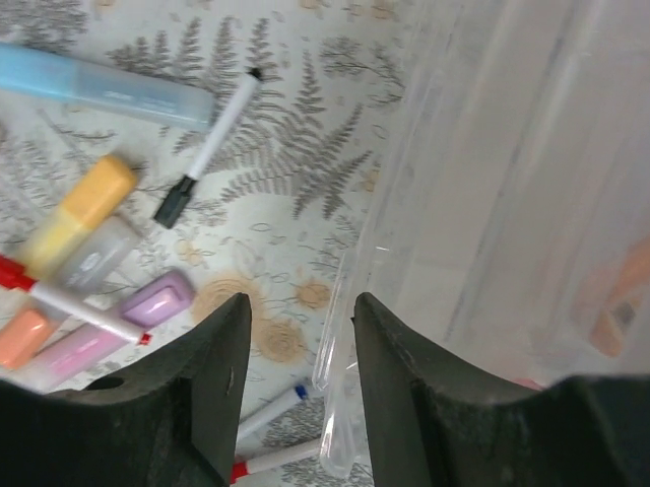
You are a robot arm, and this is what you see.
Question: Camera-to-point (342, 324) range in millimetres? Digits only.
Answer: 290

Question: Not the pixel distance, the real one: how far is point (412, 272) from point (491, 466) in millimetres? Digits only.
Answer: 242

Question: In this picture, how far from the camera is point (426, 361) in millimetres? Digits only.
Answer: 86

